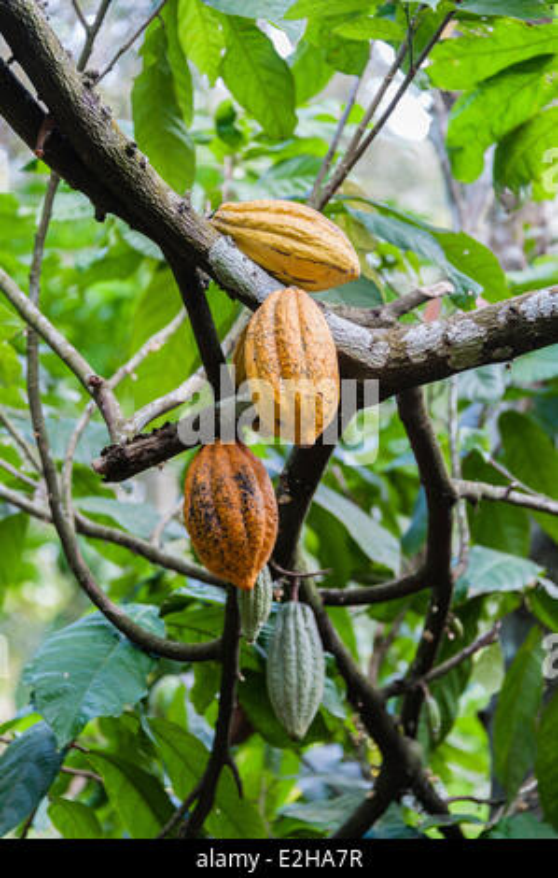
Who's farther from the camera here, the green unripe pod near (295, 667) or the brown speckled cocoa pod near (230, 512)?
green unripe pod

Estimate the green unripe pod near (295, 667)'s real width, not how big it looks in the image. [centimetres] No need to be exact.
7

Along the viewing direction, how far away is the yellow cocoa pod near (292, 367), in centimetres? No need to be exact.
140

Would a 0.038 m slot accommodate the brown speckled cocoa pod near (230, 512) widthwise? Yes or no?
No.

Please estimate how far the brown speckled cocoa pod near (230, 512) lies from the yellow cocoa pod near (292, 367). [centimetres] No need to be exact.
18

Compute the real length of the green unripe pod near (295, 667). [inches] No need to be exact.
7

